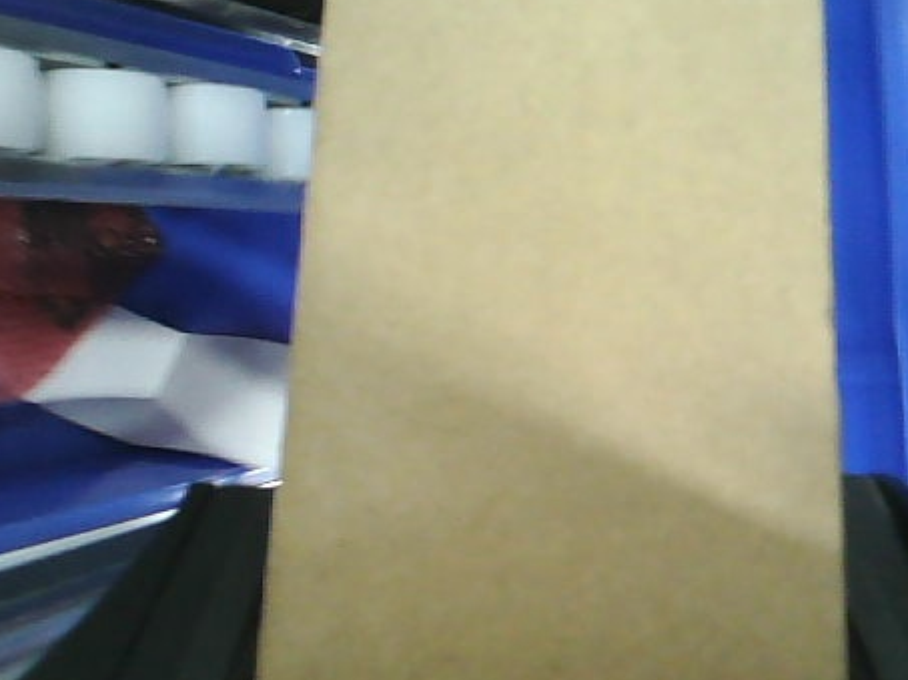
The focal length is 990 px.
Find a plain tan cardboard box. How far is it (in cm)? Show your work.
Position in the image: (560, 331)
Edges: (299, 308), (832, 308)
Span in the image = 832 − 299 = 533 px
True span ≈ 5.0 cm
Distance = focal length × true span / span in the image = 990 × 5.0 / 533 = 9.3 cm
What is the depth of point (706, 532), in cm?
8.8
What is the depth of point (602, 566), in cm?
8.7
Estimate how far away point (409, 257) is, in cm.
9.5
